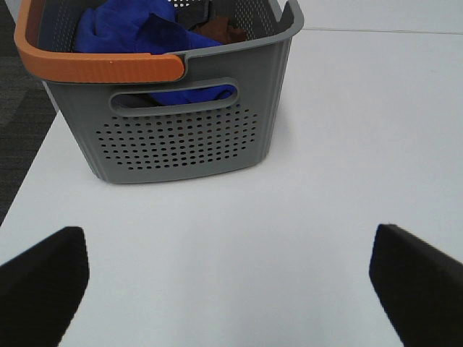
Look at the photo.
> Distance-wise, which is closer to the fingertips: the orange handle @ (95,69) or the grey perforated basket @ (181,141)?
the orange handle
